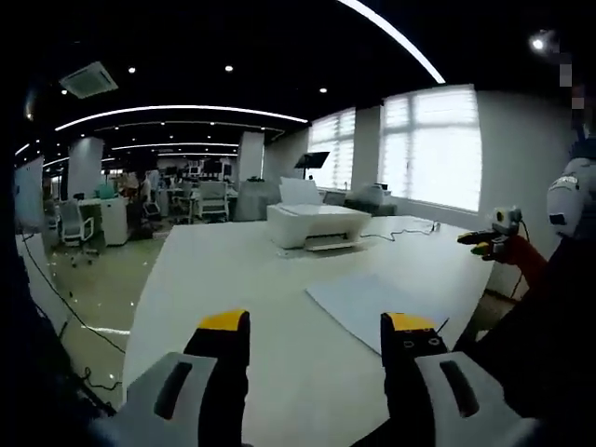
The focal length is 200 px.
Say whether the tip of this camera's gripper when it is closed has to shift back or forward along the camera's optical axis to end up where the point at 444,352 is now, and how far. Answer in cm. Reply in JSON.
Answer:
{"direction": "back", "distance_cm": 6.8}

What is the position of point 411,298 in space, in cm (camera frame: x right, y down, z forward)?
(25.8, 19.3, 43.5)

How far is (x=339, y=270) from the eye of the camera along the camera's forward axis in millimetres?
601

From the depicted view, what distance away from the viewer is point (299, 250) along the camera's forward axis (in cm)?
76.3

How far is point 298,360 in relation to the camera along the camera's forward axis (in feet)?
0.815

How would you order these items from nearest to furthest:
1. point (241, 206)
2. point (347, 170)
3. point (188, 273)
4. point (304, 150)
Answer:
1. point (188, 273)
2. point (241, 206)
3. point (347, 170)
4. point (304, 150)

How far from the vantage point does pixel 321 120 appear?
435.3 cm

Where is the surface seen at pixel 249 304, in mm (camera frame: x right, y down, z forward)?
(-135, 174, 386)

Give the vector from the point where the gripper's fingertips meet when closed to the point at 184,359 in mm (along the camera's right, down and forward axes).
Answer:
(-46, 1, -75)

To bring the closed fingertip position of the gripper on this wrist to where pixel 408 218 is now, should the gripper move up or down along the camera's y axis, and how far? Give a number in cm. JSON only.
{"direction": "up", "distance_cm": 10.9}

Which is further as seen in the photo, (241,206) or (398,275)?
(241,206)

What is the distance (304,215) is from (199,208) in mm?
2614

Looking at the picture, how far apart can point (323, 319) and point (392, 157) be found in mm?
3096

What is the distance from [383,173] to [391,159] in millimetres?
282

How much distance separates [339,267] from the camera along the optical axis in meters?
0.625

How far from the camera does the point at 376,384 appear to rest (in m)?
0.199

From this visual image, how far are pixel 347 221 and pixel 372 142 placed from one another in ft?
9.298

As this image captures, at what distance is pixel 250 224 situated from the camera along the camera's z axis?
1.107m

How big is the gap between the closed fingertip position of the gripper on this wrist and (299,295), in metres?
0.341

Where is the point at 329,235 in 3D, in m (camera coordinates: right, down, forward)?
(0.080, 0.051, 0.887)

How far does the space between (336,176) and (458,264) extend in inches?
140.62

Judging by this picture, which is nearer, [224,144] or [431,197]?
[431,197]

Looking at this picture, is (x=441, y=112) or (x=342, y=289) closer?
(x=342, y=289)

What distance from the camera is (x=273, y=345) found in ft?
0.911

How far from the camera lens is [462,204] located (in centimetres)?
198.3

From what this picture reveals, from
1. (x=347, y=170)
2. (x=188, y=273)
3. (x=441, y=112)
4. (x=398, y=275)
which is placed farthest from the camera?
(x=347, y=170)

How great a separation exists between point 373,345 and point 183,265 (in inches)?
21.75
